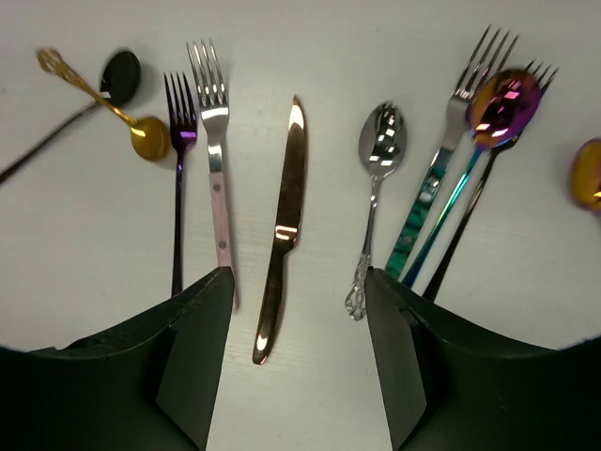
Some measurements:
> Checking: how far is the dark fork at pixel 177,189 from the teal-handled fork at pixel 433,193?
about 20.2cm
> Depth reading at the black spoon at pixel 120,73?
about 28.9cm
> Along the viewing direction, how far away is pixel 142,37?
about 30.6cm
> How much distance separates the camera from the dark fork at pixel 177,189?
about 30.4cm
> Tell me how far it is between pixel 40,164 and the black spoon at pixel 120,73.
about 11.8cm
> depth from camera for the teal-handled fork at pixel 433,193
about 27.0cm
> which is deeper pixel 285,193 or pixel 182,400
pixel 285,193
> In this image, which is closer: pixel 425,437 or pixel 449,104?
pixel 425,437
